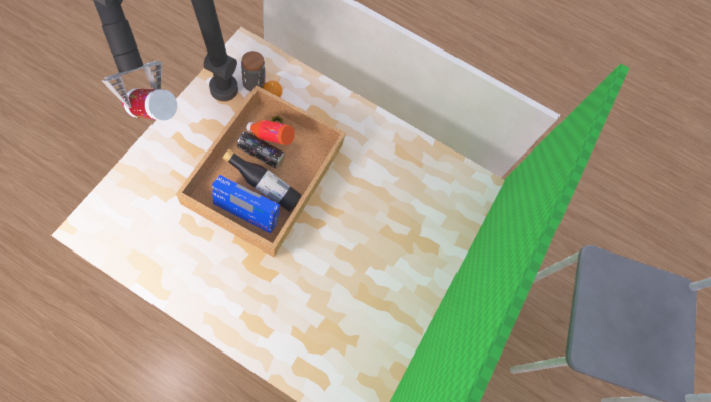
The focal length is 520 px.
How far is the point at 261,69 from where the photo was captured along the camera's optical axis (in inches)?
59.08

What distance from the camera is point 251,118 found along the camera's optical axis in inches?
61.05

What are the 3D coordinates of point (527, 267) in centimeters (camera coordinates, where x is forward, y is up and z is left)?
(89.1, -11.0, -28.6)

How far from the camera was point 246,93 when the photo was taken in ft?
5.20

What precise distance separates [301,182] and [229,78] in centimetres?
36.0

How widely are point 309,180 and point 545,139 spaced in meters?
0.64

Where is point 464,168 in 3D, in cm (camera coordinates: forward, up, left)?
(159.9, 9.9, -32.6)

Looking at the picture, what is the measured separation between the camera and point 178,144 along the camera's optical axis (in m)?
1.49

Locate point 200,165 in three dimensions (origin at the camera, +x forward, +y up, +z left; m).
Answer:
(1.394, 0.097, 0.418)

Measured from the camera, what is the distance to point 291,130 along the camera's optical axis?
4.700 ft

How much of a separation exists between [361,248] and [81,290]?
1.23m

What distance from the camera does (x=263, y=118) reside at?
5.106ft

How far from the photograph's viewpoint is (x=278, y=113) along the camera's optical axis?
156.9 centimetres

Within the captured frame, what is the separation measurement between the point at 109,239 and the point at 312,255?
0.54 meters

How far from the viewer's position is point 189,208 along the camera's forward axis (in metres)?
1.41

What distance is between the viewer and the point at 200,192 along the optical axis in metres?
1.44

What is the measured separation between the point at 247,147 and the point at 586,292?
1.22 meters
